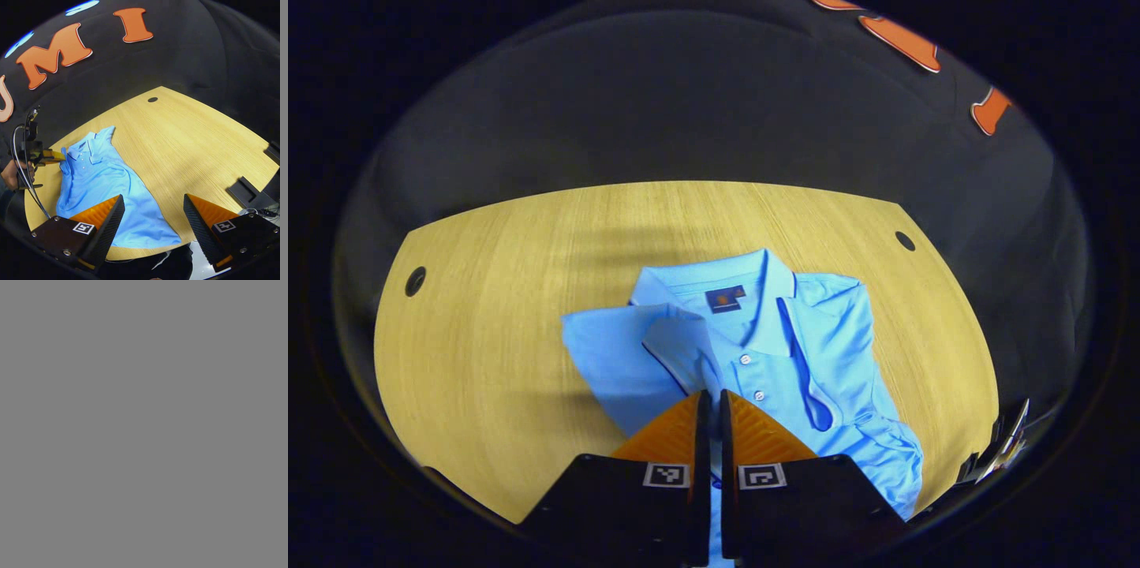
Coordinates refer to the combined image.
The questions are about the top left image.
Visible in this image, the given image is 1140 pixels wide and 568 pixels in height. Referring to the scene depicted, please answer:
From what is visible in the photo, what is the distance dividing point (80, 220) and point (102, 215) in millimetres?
23

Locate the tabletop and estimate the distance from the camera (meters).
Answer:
(152,99), 0.584 meters

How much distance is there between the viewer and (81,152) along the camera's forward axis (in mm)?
455

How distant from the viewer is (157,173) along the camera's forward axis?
296 mm

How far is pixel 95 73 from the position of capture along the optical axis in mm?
473

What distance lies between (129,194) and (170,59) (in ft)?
2.317

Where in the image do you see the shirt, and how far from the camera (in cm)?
(103, 187), 31.1 cm

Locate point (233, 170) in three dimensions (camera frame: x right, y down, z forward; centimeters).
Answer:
(21.7, 7.9, 22.3)

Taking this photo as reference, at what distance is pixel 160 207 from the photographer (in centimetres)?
22.9

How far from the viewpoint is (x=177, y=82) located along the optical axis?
25.57 inches

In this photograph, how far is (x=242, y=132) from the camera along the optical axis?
27.8cm

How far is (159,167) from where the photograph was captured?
12.08 inches

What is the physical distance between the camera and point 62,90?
0.466m

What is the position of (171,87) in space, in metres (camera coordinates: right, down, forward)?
(0.182, -0.360, 0.673)

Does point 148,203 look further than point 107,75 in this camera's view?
No

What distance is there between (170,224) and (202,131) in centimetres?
30.1

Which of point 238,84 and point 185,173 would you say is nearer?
point 185,173

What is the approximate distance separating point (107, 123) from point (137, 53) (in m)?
0.416

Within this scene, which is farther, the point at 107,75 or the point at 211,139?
the point at 107,75
